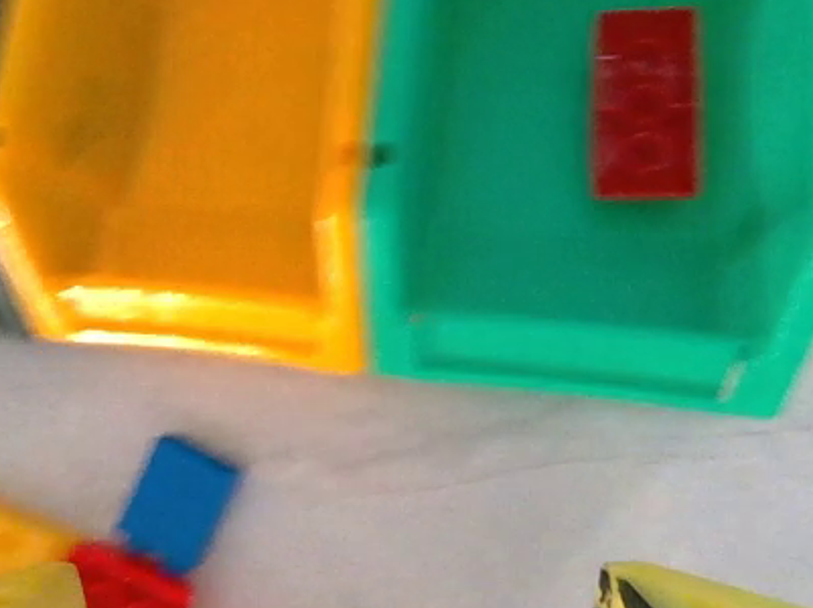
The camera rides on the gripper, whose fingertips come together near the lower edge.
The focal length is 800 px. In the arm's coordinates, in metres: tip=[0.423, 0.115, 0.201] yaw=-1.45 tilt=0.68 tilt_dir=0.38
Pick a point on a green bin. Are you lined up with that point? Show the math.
Green bin: at (497, 363)
Spot straight below the gripper: (446, 509)
Error right in the picture ~ 0.020 m
Error up in the picture ~ 0.046 m
Picture right, in the arm's axes = (cos(yaw), sin(yaw)) = (cos(-1.45), sin(-1.45)) = (0.121, -0.993)
Picture up, in the arm's axes = (-sin(yaw), cos(yaw)) = (0.993, 0.121)
Move = error right * picture right + error up * picture up = 0.020 * (0.121, -0.993) + 0.046 * (0.993, 0.121) = (0.048, -0.014) m
Goal = tip + move = (0.423, 0.115) + (0.048, -0.014) = (0.471, 0.101) m
Distance to move = sqrt(0.048**2 + (-0.014)**2) = 0.050 m
Lined up (within 0.02 m)? 0.050 >= 0.02, so no
